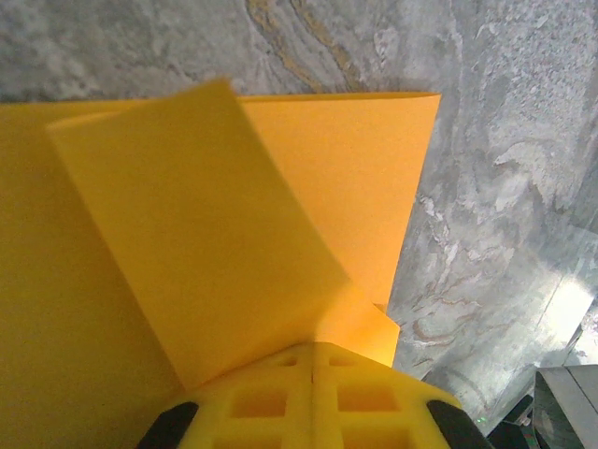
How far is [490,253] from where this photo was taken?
15.1cm

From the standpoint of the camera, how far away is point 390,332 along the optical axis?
11.6 cm

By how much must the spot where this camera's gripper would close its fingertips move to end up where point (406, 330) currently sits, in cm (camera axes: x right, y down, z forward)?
(3.5, 0.2, 3.5)

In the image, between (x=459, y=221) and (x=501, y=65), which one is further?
(x=459, y=221)

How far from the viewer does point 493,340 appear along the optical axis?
22.0 cm

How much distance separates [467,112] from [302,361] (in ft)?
0.24

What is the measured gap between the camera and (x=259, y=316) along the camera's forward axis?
72 millimetres

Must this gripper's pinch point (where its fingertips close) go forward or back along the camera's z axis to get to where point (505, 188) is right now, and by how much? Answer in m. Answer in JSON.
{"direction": "forward", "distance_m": 0.039}

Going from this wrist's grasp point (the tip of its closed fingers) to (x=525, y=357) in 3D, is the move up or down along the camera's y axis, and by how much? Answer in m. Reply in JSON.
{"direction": "down", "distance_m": 0.085}

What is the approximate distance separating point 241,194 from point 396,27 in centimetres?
4.2

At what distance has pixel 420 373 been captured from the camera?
0.16 m

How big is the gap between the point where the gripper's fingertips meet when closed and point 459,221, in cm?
6.6

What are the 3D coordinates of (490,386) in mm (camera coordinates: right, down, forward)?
(141, 122, 275)

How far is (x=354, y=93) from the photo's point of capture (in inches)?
2.64

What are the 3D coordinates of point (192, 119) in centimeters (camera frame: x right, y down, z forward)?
(-1.5, -1.4, 4.9)

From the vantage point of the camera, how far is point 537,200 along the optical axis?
0.530ft

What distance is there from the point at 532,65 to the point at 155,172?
0.364 ft

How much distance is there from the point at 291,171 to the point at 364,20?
0.03 m

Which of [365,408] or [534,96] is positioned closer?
[365,408]

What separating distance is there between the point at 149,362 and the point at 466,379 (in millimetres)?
211

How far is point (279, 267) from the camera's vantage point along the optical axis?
0.231ft

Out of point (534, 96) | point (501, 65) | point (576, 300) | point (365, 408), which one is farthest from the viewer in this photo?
point (576, 300)

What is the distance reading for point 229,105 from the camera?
5.2 centimetres

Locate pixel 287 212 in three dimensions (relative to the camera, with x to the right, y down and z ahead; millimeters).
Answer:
(-3, -2, 67)

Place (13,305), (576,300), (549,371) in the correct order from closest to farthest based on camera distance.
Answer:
(13,305)
(549,371)
(576,300)

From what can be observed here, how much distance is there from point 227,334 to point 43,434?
0.03 meters

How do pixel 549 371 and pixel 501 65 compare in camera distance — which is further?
pixel 549 371
